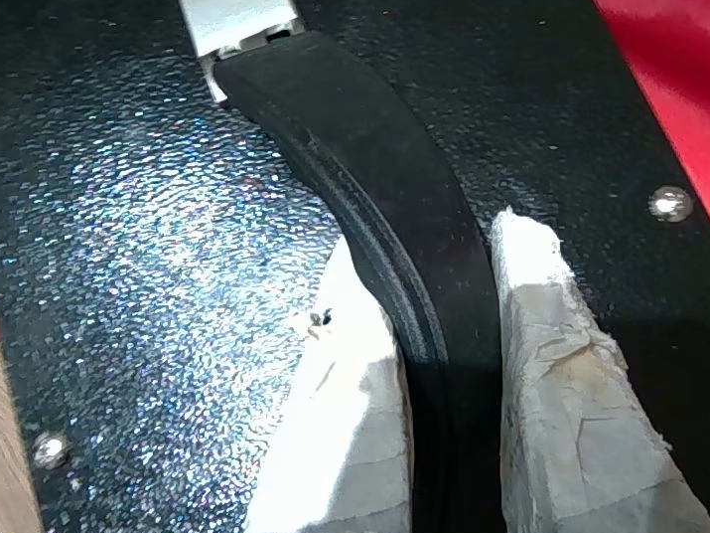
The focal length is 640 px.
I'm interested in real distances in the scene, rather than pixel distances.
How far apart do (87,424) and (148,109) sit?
0.239ft

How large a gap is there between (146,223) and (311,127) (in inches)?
2.32

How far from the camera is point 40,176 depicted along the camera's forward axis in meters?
0.155

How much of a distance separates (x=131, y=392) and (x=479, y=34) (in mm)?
115

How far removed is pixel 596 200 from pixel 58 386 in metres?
0.125

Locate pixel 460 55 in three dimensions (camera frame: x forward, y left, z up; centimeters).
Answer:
(15.4, -2.5, 5.1)

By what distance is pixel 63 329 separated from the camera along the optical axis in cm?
14.4

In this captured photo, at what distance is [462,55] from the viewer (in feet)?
0.505

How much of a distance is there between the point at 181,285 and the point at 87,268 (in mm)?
22

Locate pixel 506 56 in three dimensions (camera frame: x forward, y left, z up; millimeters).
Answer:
(154, -37, 51)

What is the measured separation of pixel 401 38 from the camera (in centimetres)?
15.5

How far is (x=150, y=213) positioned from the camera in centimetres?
15.2

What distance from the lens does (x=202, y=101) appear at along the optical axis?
0.155m

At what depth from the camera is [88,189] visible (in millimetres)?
154

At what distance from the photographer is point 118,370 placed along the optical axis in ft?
0.465

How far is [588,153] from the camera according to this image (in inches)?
5.75

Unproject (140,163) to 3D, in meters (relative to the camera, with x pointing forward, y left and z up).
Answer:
(0.154, 0.050, 0.024)
